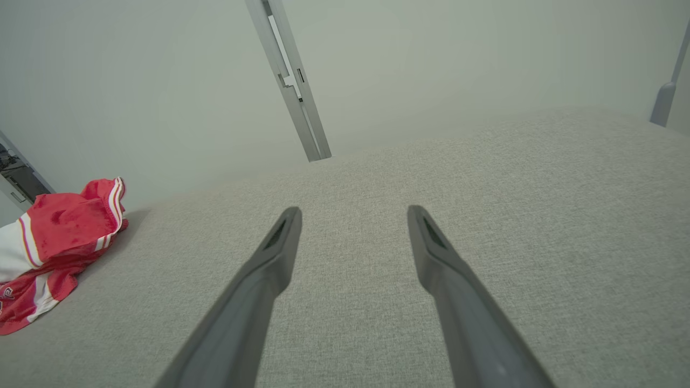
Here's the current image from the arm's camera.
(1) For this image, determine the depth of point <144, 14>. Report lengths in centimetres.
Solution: 63.6 cm
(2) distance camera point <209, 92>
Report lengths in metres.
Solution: 0.733 m
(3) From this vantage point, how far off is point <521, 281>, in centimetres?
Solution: 20.1 cm
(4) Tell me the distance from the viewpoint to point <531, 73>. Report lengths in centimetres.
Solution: 66.4 cm
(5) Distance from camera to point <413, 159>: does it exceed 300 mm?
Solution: yes
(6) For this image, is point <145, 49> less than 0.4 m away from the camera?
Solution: no
